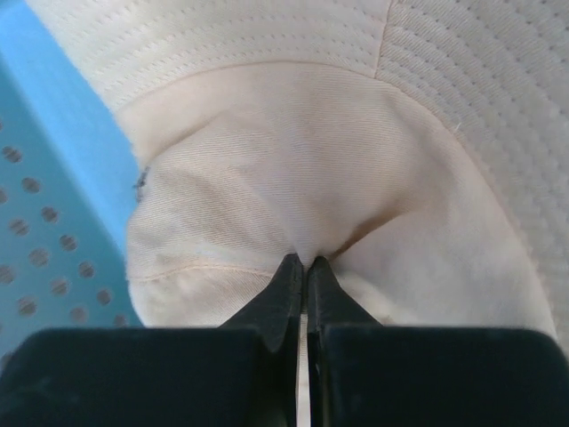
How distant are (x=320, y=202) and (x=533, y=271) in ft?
0.28

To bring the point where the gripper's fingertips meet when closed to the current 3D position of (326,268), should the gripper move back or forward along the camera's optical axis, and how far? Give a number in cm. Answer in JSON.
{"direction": "back", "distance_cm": 2.4}

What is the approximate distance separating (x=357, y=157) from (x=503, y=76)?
0.06 m

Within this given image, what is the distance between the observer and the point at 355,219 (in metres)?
0.15

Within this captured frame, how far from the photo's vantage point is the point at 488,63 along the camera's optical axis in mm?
120

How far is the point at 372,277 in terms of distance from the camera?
0.469 feet

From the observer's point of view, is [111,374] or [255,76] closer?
[111,374]

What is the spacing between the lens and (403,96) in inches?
5.58

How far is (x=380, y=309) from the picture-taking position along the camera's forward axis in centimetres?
14.1

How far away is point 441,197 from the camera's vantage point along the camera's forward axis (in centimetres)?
14.2

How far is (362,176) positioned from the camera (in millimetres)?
144

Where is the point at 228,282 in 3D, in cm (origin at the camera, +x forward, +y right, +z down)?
(15.2, -2.2, 2.7)

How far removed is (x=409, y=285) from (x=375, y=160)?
49mm

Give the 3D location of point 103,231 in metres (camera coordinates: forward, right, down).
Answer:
(0.201, -0.091, 0.009)

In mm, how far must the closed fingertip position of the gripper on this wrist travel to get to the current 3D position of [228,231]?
32

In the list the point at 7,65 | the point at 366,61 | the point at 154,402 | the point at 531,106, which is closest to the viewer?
the point at 154,402

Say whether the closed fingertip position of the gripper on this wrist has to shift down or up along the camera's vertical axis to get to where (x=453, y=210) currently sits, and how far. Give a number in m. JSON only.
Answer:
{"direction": "up", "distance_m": 0.021}

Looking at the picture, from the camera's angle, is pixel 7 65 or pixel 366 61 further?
pixel 7 65

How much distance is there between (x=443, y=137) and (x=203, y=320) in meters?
0.12

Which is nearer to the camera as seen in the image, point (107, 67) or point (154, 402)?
point (154, 402)

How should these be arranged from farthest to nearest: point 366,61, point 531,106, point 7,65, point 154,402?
point 7,65 > point 366,61 > point 531,106 > point 154,402

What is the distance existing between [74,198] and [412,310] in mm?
166

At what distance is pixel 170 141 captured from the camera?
16.4 centimetres

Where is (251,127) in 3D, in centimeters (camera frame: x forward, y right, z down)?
(14.9, -1.2, -3.3)

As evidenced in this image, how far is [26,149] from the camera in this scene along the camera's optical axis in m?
0.18

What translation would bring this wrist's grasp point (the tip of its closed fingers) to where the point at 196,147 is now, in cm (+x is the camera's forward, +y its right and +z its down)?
(0.1, -4.1, -4.5)
